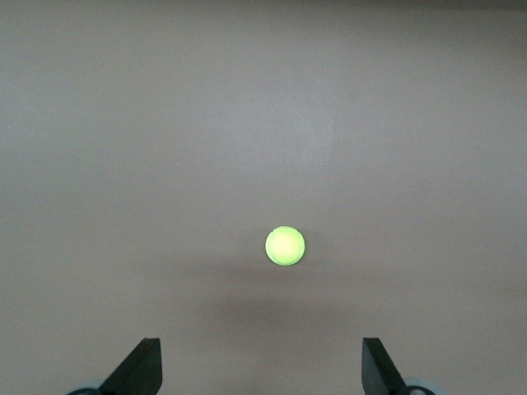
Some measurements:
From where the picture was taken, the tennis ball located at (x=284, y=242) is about 22 inches away.
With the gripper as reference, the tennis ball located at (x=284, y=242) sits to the right.
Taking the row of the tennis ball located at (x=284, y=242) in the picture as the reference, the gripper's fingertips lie below it.
